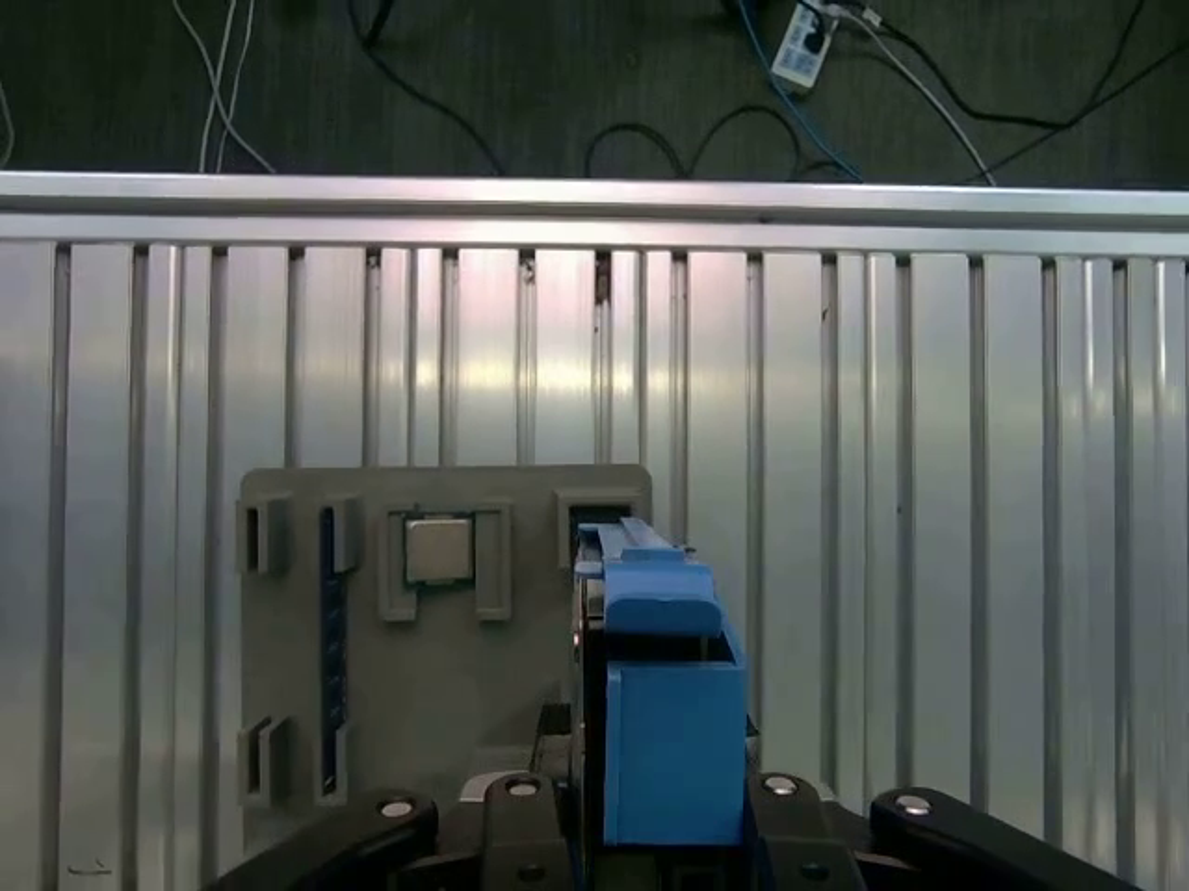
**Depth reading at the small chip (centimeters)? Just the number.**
36.3

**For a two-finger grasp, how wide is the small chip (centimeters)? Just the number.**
3.2

